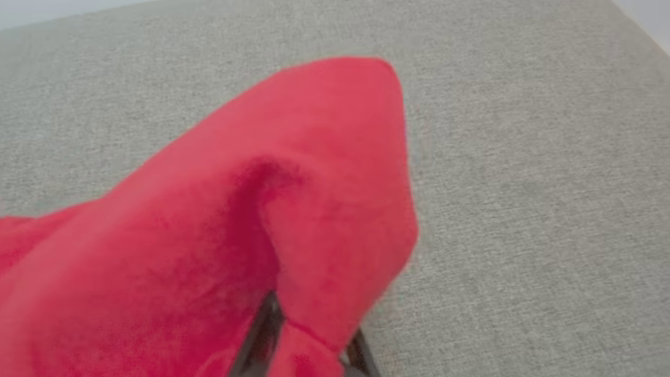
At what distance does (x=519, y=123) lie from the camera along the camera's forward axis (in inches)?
9.33

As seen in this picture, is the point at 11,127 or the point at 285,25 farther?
the point at 285,25

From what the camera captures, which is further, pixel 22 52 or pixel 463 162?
pixel 22 52

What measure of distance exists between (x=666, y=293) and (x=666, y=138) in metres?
0.090

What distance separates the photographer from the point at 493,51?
0.898 ft

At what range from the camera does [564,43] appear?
0.281 meters

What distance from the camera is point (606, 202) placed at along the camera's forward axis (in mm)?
208

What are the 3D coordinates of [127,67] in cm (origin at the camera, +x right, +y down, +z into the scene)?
(-11.8, -6.9, 26.8)

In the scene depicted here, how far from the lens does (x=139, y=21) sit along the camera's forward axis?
11.93 inches

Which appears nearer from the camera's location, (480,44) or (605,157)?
(605,157)

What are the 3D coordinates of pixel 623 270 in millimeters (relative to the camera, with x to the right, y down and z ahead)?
(113, 32, 187)

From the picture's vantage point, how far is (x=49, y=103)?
0.251 m

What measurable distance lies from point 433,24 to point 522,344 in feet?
0.639

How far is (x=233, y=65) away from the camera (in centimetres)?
26.5

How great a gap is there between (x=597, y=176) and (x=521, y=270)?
6.7cm

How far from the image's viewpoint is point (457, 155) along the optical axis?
22.2cm

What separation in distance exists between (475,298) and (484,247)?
0.023 metres

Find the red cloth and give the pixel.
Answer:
(177,322)
